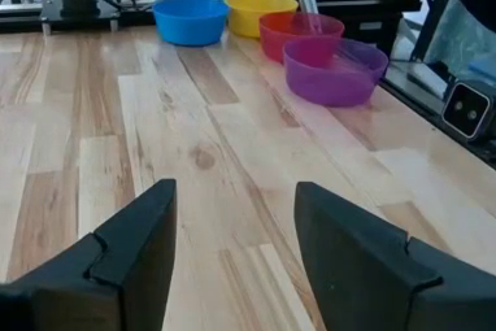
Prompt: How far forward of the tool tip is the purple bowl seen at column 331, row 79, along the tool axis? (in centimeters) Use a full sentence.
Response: Ignoring sideways offset, the purple bowl seen at column 331, row 79 is ahead of the fingertips along the gripper's pointing direction by 34.9 centimeters.

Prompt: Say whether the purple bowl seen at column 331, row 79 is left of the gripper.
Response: no

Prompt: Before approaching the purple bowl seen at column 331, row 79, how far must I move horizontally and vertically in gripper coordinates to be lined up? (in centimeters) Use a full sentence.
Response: To center the purple bowl seen at column 331, row 79 on the tool axis, the gripper moves 12.9 centimeters right and 4.3 centimeters down.

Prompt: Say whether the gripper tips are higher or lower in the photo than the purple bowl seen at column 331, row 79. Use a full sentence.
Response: The gripper tips are lower in the photo.

